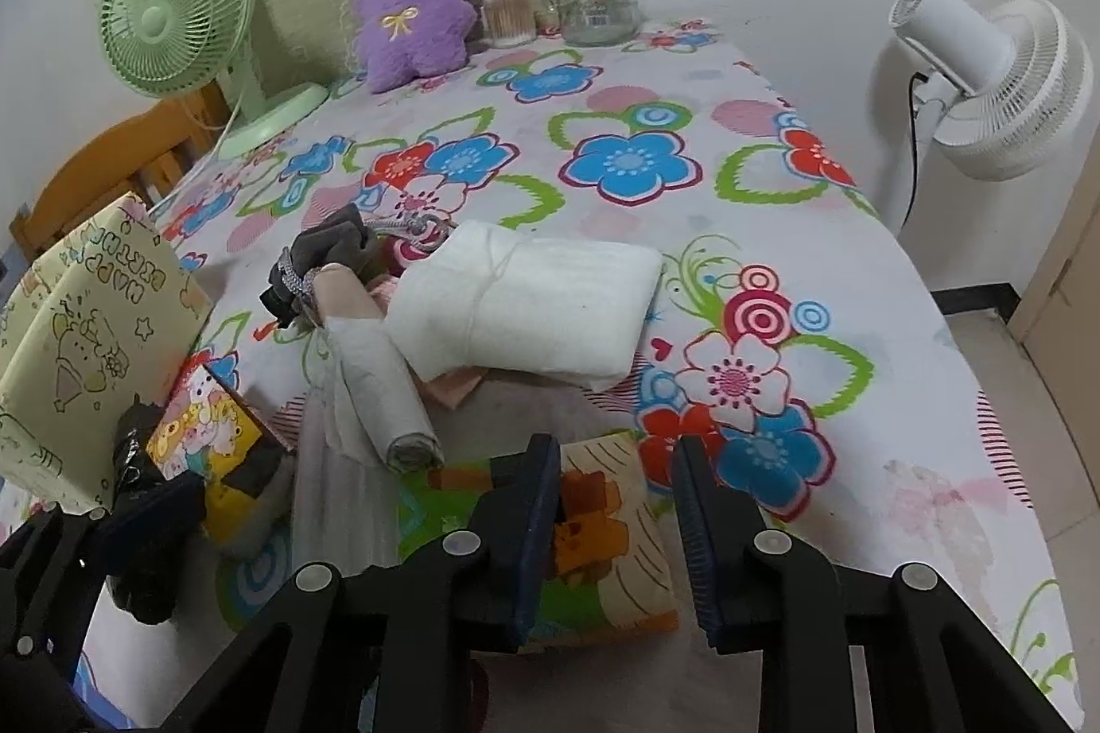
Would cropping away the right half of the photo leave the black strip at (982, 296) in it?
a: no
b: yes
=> a
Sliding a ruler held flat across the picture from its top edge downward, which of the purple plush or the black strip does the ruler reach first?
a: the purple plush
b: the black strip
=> a
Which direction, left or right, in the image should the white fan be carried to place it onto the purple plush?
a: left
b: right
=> a
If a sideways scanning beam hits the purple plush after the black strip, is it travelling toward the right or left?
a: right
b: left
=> b
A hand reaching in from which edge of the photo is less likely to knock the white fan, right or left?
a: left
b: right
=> a
